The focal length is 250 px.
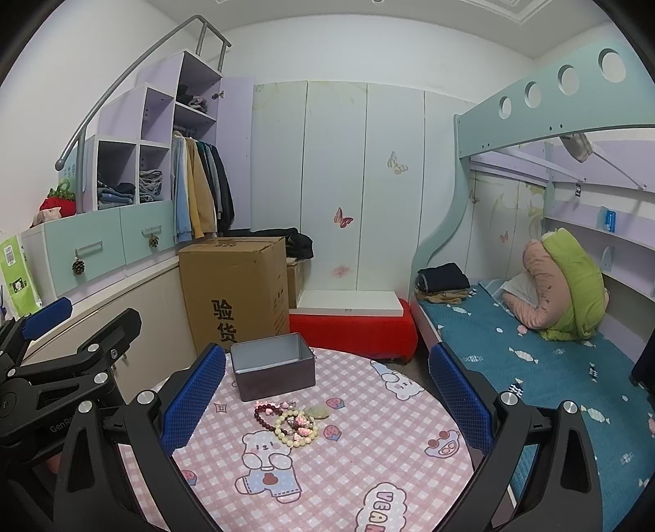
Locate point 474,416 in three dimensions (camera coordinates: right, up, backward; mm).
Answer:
(48, -47, -64)

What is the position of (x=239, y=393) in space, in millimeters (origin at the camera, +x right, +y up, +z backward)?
(-155, -206, -385)

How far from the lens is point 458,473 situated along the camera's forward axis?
0.235 meters

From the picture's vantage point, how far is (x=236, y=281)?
1.017m

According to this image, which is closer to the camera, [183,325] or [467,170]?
[183,325]

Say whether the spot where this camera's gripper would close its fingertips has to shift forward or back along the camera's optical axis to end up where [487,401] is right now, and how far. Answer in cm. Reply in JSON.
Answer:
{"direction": "back", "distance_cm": 6.6}

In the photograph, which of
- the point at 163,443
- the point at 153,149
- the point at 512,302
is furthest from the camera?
the point at 512,302

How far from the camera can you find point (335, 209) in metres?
1.624

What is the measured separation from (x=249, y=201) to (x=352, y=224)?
70.4 centimetres

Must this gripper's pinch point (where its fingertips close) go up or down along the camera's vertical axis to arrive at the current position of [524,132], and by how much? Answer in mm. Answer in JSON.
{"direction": "up", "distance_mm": 629}

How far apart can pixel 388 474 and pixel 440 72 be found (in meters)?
2.146

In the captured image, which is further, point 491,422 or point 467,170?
point 467,170

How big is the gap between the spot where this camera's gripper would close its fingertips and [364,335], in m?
1.395

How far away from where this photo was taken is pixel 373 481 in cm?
24.7

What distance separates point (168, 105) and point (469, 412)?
1553 millimetres

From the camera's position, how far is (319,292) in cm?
174.5

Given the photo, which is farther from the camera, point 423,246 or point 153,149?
point 423,246

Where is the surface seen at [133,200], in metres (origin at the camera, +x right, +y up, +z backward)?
(-0.846, 0.319, -0.818)

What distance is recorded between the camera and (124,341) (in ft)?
0.332

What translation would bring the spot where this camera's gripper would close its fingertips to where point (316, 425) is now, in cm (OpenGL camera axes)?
(-2.1, -20.0, -21.6)

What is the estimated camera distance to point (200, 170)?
115.4cm

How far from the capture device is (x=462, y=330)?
1.141m

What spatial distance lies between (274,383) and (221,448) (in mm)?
152

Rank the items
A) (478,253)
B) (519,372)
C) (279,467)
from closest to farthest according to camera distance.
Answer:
(279,467), (519,372), (478,253)

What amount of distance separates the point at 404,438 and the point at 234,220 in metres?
1.609

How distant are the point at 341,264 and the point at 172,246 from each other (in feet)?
3.551

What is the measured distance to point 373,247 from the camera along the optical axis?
1.681 metres
